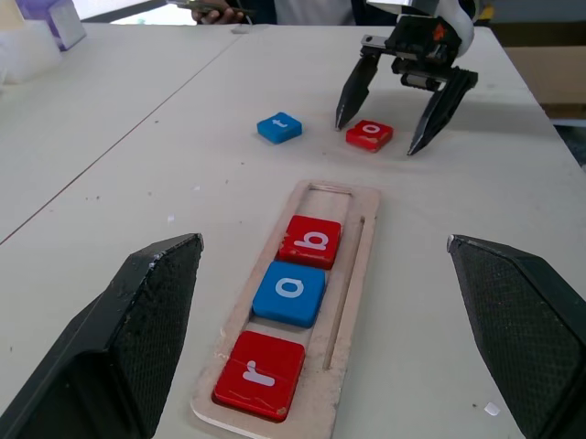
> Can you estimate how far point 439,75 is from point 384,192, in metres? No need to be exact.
That's roughly 0.12 metres.
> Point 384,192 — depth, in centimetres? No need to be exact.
It's roughly 26 centimetres from the lens.
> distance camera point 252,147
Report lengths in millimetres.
It's about 319 millimetres away.
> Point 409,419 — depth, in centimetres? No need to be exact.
Roughly 15 centimetres from the viewpoint.
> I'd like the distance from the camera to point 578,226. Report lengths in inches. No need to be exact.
Maybe 9 inches.
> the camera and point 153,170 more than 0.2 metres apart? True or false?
true
